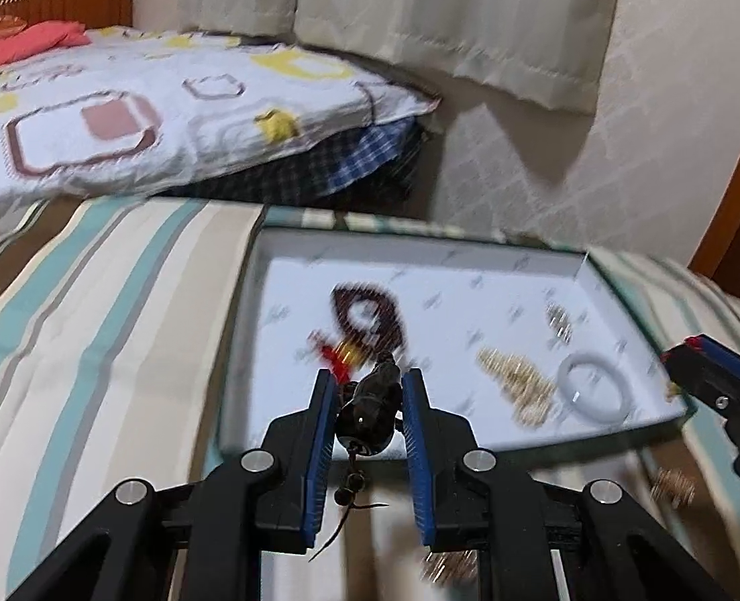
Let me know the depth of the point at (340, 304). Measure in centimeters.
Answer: roughly 31.4 cm
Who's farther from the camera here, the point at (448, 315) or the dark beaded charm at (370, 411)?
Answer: the point at (448, 315)
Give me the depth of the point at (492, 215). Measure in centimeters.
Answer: roughly 99.4 cm
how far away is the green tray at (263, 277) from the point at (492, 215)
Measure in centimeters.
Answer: roughly 79.9 cm
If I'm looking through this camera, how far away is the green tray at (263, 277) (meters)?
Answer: roughly 0.328 m
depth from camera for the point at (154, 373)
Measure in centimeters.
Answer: roughly 23.6 cm
